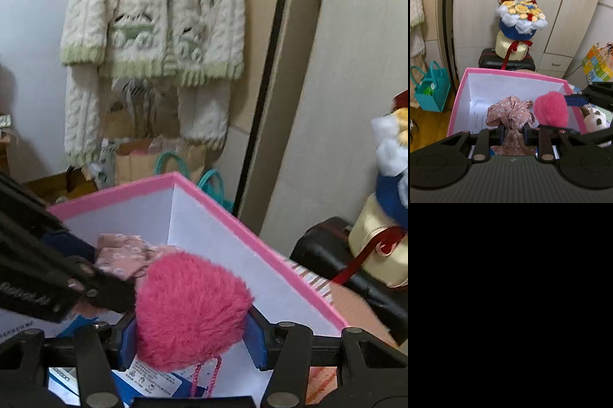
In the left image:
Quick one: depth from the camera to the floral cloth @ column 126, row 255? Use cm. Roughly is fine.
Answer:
17 centimetres
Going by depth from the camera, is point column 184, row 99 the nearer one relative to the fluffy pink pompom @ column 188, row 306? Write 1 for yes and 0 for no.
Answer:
0
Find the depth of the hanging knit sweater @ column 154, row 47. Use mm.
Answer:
766 millimetres
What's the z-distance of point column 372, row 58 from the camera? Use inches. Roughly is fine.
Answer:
24 inches
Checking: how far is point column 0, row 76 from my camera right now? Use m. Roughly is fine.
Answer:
1.03 metres
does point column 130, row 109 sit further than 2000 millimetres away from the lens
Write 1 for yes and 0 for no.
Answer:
0
